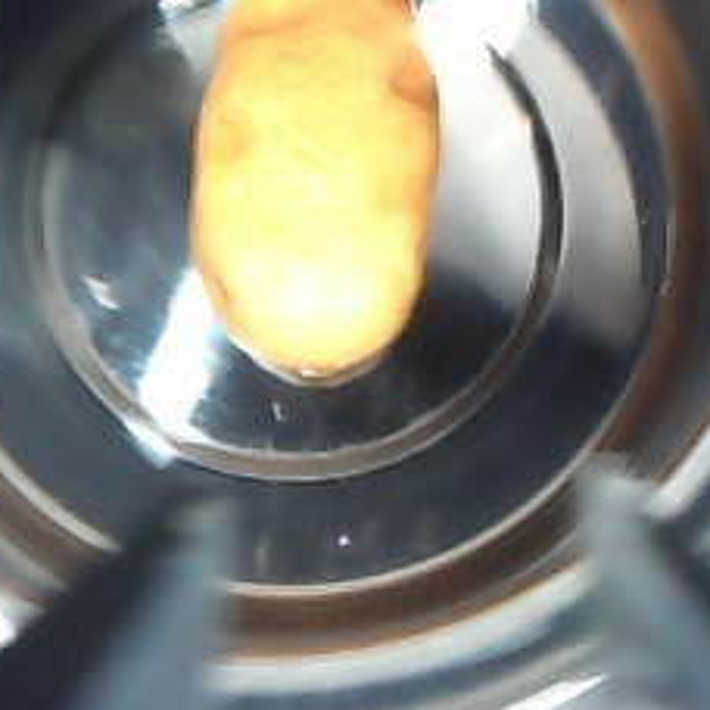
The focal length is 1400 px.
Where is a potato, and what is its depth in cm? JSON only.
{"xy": [316, 138], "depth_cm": 29.7}
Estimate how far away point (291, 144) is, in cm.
29.6
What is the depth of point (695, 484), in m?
0.27
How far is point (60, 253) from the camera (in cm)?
37.4
